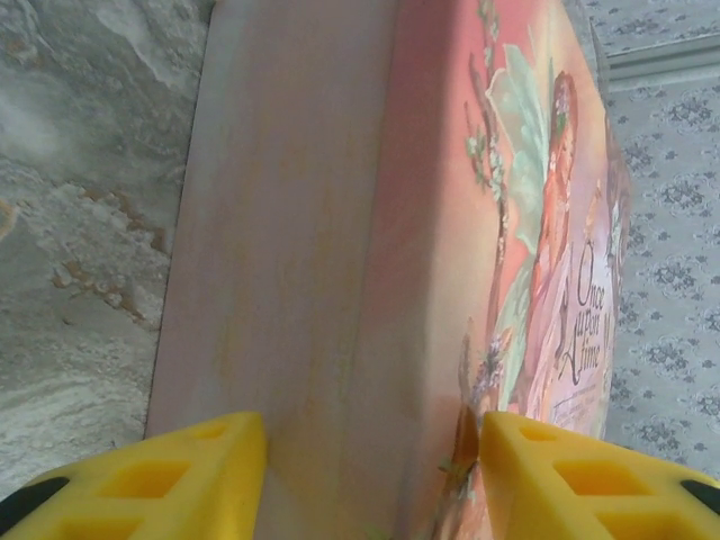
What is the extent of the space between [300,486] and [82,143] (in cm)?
9.5

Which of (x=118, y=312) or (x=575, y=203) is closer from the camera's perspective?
(x=118, y=312)

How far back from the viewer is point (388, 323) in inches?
3.12

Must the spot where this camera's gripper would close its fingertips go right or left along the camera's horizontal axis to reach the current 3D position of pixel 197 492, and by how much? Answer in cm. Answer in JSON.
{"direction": "left", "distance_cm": 2.5}

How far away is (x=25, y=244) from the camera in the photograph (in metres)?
0.10

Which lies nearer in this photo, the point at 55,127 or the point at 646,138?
the point at 55,127

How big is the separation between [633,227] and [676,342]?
0.17 m

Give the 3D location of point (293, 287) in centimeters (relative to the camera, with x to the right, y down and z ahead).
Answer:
(-1.5, 0.4, 9.4)

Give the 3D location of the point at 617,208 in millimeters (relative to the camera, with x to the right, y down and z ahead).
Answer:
(129, -32, 224)

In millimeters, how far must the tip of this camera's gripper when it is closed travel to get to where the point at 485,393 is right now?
27

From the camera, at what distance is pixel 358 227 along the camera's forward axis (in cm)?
8.6

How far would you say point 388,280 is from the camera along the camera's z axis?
3.17 inches

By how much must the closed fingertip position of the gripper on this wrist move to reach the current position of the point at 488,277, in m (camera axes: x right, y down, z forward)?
(0.025, -0.034, 0.002)

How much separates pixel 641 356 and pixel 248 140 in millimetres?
712

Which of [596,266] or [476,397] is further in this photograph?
[596,266]

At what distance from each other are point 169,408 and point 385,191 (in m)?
0.08

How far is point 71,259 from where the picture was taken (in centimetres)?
10.7

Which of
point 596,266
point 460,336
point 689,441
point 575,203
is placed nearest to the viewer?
point 460,336

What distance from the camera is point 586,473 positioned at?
0.07 m

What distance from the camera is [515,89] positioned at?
103mm

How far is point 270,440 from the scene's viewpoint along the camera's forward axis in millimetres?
92

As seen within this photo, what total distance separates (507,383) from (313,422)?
5.1 cm

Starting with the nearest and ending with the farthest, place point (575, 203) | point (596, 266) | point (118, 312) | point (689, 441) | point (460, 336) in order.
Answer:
1. point (460, 336)
2. point (118, 312)
3. point (575, 203)
4. point (596, 266)
5. point (689, 441)

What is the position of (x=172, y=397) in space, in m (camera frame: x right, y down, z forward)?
(-0.052, 0.034, 0.117)

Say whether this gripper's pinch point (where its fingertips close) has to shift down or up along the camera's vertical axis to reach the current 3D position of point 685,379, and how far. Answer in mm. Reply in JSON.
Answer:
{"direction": "down", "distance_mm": 119}

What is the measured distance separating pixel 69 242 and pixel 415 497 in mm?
98

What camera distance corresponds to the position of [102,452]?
11.6cm
